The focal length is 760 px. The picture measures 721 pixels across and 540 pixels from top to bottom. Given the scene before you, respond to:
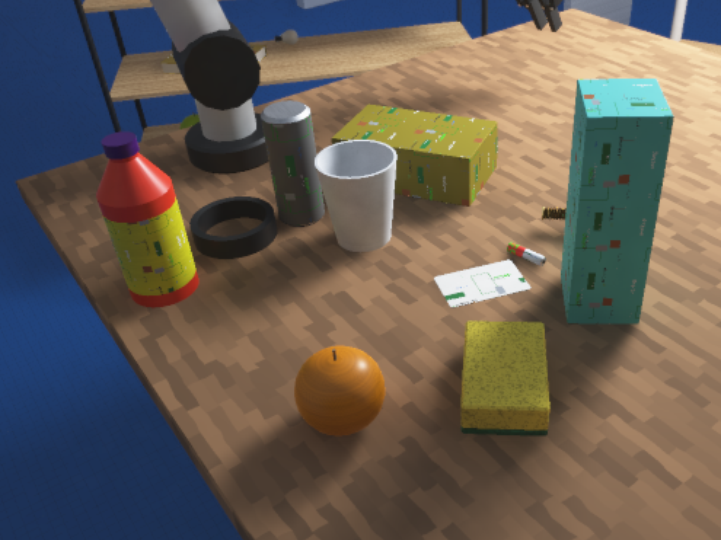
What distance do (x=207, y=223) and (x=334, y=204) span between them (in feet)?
0.575

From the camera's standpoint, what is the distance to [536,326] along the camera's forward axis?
655mm

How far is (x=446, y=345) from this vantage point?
69.4 centimetres

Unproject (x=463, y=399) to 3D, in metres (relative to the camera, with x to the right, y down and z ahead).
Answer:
(0.082, 0.102, 0.593)

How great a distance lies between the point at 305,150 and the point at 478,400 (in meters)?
0.365

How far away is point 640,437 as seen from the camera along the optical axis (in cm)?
58.3

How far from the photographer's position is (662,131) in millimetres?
578

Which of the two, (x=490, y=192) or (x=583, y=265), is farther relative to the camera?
(x=490, y=192)

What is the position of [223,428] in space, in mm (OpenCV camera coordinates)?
(-113, 132, 638)

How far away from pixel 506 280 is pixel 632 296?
0.136m

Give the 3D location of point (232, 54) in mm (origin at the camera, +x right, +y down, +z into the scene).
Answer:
(-151, -255, 926)

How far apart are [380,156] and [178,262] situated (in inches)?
9.43

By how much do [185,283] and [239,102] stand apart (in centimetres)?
28.3

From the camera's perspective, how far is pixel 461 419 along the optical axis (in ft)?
2.029

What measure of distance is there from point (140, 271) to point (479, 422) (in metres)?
0.367

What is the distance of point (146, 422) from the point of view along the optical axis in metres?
1.649

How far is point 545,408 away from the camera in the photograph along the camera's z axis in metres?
0.577

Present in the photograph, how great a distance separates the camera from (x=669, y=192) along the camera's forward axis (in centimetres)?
87.4

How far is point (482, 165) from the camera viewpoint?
90.1cm
